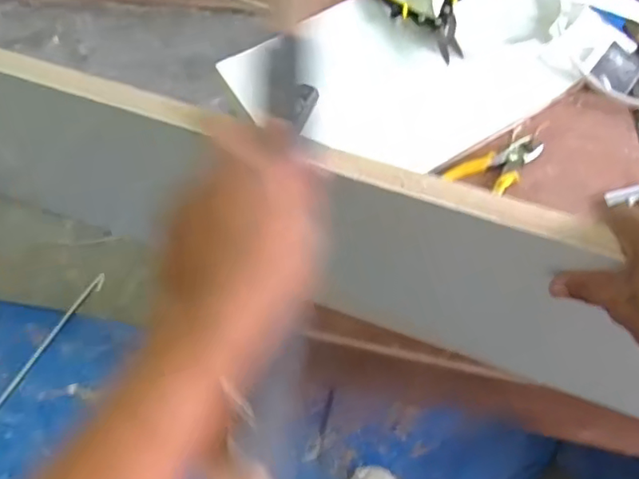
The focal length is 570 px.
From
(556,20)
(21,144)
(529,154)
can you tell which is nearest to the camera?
(529,154)

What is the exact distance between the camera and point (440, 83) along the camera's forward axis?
0.842 m

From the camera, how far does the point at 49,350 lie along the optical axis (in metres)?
1.577

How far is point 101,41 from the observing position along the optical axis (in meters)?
2.213

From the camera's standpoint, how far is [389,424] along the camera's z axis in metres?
1.419

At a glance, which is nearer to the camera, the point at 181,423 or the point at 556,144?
the point at 181,423

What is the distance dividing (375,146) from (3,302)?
1.391 metres

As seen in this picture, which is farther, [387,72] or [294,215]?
[387,72]

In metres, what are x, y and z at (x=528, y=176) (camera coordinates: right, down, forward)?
(0.302, -0.091, 0.798)

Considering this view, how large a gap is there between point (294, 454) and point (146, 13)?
1.687m

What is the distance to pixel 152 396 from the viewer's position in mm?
285

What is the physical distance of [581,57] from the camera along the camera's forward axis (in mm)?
848

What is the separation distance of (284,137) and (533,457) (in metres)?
1.255

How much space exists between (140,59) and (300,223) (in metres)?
2.085

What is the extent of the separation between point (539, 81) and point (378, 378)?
858mm

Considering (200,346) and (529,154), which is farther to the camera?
(529,154)

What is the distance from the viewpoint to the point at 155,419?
0.918 ft

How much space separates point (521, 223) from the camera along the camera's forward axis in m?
0.377

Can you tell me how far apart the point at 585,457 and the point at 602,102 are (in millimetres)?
895

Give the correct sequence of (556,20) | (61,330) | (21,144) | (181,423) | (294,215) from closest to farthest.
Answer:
(181,423) < (294,215) < (556,20) < (61,330) < (21,144)

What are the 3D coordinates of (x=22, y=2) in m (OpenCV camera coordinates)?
(-1.155, -0.933, 2.338)

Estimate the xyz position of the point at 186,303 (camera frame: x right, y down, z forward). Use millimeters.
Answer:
(-69, 34, 314)

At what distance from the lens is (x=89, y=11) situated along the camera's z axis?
2236 millimetres
